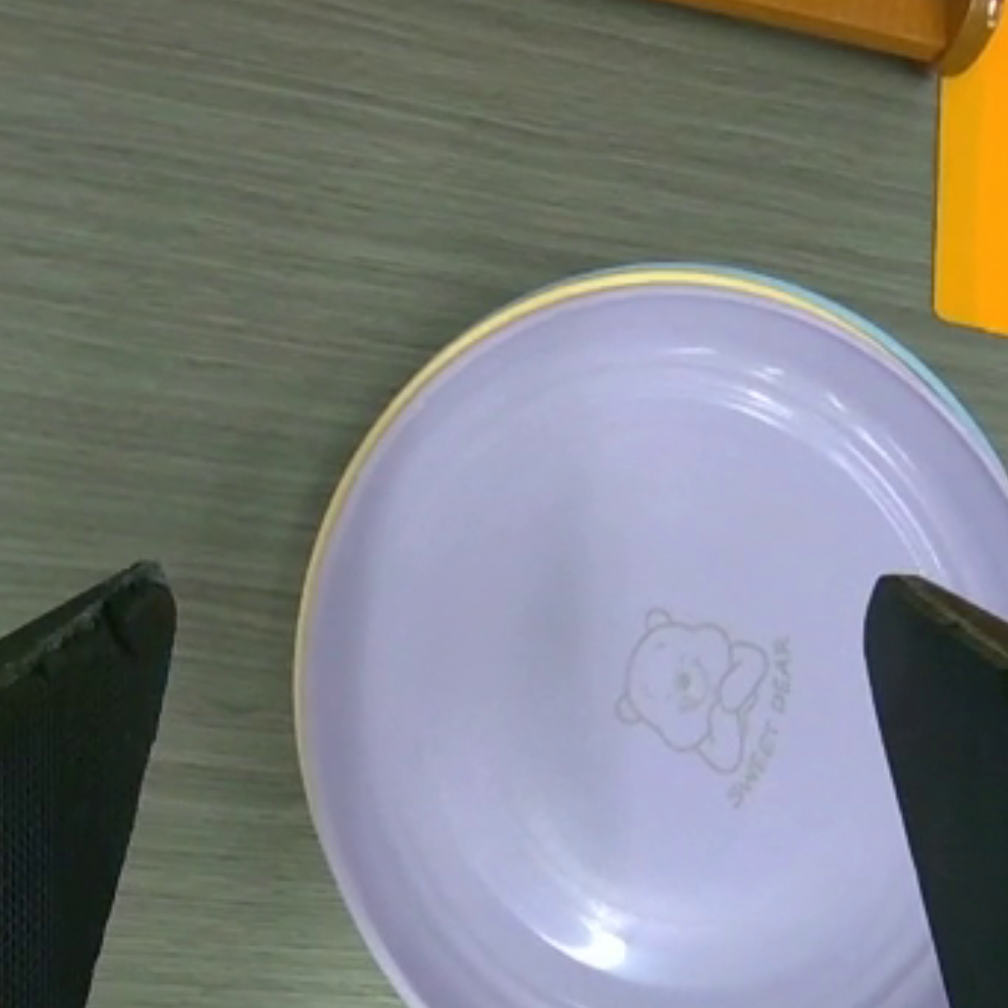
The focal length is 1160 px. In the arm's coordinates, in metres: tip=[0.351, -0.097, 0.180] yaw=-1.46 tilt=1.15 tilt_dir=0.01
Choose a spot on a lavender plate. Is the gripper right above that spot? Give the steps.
Lavender plate: pixel (596, 767)
Where the gripper would land: (416, 674)
Gap right in the picture ~ 0.047 m
Gap up in the picture ~ -0.021 m
Picture right, in the arm's axes = (cos(yaw), sin(yaw)) = (cos(-1.46), sin(-1.46)) = (0.111, -0.994)
Picture up, in the arm's axes = (-sin(yaw), cos(yaw)) = (0.994, 0.111)
Move = gap right * picture right + gap up * picture up = 0.047 * (0.111, -0.994) + (-0.021) * (0.994, 0.111) = (-0.016, -0.049) m
New position = tip + move = (0.351, -0.097) + (-0.016, -0.049) = (0.335, -0.146) m
Length of the move = sqrt((-0.016)**2 + (-0.049)**2) = 0.052 m
Lined up (within 0.02 m)? 0.052 >= 0.02, so no
